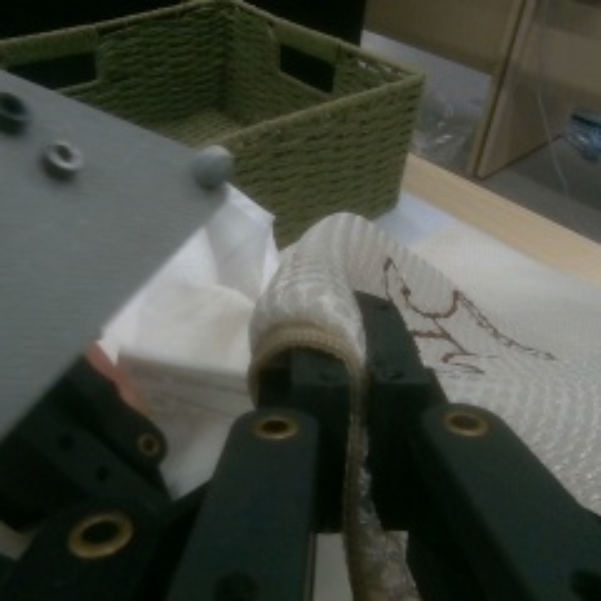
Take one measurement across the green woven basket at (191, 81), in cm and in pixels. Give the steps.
Physical size ≈ 31.8 cm
Edges: (55, 31), (400, 181)
Size in the image = √((400 - 55)² + (181 - 31)²) = 376 px
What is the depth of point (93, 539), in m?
0.057
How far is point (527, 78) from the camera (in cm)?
173.0
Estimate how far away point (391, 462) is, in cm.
8.0
